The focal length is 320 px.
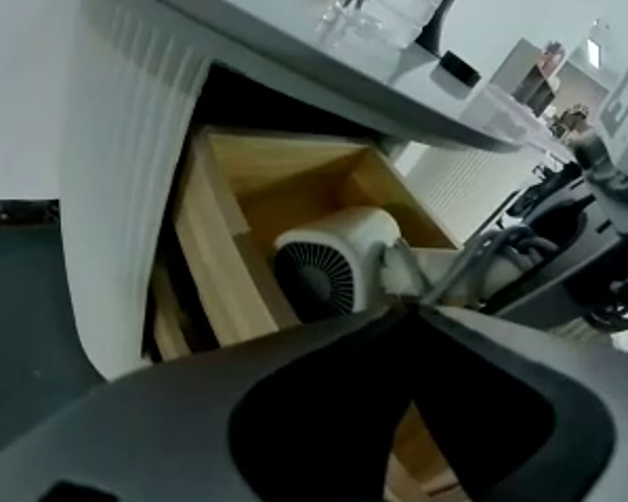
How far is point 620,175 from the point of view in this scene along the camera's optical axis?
11.1 cm

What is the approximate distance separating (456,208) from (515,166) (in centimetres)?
22.4

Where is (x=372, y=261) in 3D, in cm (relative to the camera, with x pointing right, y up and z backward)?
(3.7, -0.8, -20.8)

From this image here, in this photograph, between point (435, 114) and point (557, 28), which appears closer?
point (435, 114)

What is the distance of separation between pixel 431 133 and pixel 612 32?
5.393 meters

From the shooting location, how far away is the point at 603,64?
10.111ft

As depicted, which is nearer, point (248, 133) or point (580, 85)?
point (248, 133)

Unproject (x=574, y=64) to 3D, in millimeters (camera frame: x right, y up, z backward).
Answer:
(4431, 3066, -3551)

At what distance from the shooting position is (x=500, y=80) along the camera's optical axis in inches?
44.81

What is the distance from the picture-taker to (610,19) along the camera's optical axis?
216.0cm

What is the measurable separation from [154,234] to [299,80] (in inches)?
9.03

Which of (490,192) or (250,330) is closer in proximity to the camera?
(250,330)

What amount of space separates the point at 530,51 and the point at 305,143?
1437 mm

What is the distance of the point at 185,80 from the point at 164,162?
6.5cm

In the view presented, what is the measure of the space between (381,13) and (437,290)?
0.177 meters

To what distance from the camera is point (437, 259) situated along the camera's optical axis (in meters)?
0.203

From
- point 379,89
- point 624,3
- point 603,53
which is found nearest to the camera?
point 379,89

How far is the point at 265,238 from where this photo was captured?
33.3 cm

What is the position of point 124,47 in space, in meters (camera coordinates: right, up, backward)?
(-0.128, 0.115, -0.169)

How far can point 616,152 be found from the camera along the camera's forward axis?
9.5 cm

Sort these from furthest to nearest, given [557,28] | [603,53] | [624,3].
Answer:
[603,53] → [624,3] → [557,28]

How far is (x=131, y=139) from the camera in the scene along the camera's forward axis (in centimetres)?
21.5

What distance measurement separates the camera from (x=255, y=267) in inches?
7.60
